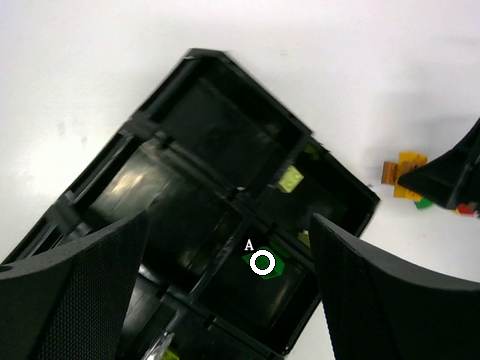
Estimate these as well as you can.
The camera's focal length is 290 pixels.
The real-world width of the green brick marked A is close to 5 centimetres.
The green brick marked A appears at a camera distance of 39 centimetres.
